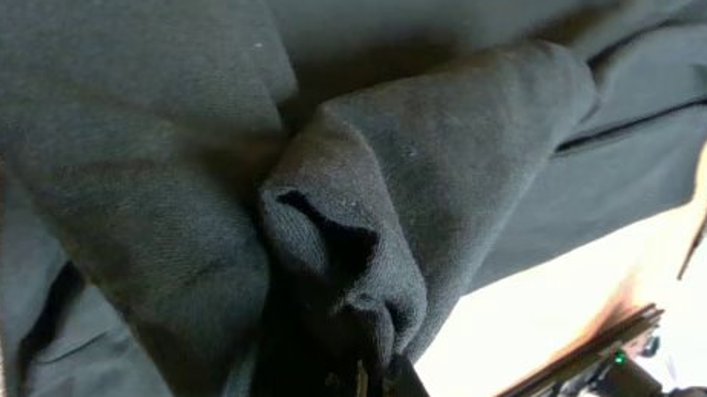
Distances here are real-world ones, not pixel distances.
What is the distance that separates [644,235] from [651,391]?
17.4cm

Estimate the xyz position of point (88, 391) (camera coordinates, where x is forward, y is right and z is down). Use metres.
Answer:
(0.209, -0.109, 0.080)

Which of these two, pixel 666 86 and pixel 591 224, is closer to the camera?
pixel 666 86

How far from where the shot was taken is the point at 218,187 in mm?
155

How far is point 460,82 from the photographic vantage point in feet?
0.691

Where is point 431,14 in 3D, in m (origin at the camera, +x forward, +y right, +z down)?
(0.237, 0.038, -0.088)

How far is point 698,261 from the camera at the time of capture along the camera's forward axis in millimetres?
676

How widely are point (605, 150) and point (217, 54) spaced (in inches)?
12.43

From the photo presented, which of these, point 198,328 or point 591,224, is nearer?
point 198,328

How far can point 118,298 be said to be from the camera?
0.140 m

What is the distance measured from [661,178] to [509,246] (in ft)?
0.687

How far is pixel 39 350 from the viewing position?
18.7 cm

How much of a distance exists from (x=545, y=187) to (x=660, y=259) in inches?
14.43

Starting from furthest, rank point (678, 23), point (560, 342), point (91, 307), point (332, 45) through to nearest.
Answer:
point (560, 342) > point (678, 23) > point (332, 45) > point (91, 307)

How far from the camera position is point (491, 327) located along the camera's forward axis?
44.0cm

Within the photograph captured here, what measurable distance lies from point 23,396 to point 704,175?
0.652 meters

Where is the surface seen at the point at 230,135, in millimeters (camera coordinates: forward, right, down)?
(170, -41, -21)

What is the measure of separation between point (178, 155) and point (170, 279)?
40 millimetres

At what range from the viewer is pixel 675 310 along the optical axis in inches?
31.28

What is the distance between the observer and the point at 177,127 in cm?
16.2

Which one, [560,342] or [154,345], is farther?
[560,342]

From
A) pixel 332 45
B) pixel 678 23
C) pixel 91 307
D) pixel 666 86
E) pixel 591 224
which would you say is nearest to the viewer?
pixel 91 307

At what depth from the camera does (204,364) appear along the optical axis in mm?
132
